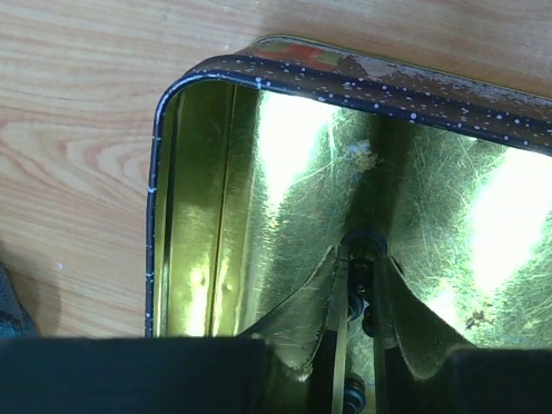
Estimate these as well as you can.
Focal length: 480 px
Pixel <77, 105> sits seventeen centimetres from the camera.
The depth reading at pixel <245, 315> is eighteen centimetres.
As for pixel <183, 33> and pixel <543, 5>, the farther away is pixel <183, 33>.
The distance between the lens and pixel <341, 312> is nine centimetres.
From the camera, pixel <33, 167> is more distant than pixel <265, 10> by four centimetres.
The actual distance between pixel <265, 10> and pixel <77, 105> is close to seven centimetres.
